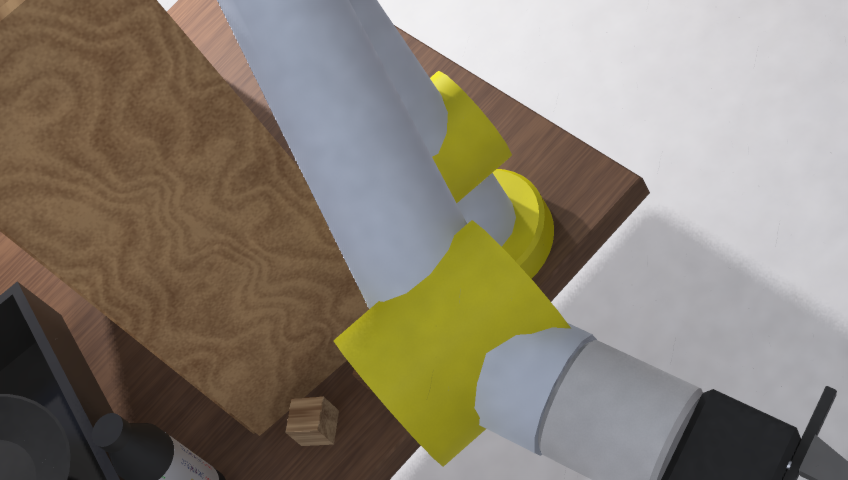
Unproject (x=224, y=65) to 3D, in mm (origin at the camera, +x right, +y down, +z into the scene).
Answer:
(-224, -196, 1527)

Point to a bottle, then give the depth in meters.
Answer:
(148, 452), 1.138 meters

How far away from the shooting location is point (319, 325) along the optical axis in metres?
1.204

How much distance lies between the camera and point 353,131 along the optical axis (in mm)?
775

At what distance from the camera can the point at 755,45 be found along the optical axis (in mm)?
2052

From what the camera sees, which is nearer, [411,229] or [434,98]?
[411,229]

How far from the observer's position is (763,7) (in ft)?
6.830

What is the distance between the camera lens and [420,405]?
2.372 feet

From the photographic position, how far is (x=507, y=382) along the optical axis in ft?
2.363

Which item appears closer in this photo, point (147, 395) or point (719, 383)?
point (147, 395)

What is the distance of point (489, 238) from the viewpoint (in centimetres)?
73.9

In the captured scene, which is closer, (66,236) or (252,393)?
(66,236)

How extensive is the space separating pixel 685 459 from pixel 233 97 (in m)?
0.460

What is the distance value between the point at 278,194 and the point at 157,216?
0.104m

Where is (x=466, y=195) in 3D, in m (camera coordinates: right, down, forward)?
(0.036, -0.037, 1.140)

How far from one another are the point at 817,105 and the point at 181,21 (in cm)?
92.5

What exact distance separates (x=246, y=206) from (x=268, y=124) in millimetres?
393

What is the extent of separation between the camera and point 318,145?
78.2cm
